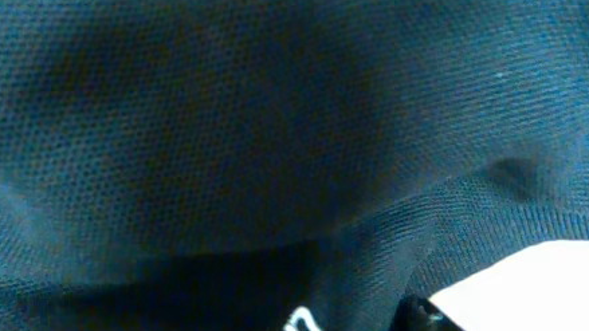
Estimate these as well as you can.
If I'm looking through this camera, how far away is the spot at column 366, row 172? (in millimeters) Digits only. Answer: 75
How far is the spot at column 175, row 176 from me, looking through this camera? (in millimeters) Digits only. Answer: 70
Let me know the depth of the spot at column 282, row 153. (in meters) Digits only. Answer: 0.073
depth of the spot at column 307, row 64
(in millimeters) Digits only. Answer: 69
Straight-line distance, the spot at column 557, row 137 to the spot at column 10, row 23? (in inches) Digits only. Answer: 3.6
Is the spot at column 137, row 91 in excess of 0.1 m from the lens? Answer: No.
